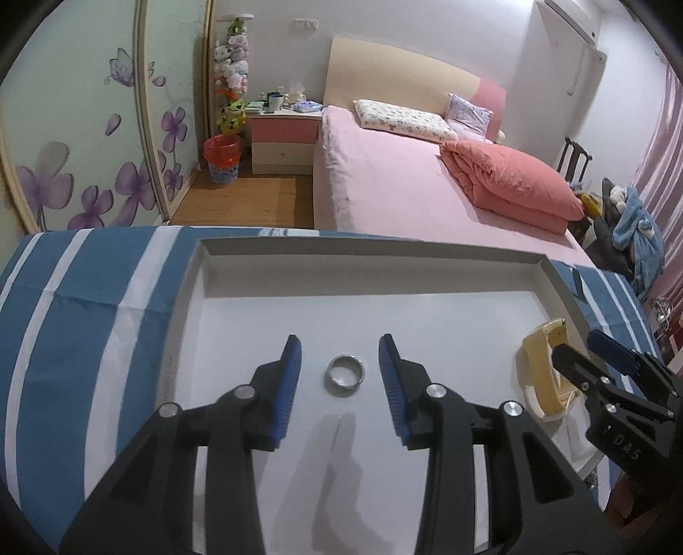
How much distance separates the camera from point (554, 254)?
88.4 centimetres.
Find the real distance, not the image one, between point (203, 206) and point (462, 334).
158.7 centimetres.
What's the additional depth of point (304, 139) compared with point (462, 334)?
133.0 centimetres.
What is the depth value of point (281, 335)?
15.8 centimetres.
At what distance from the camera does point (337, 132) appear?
124.7 centimetres.
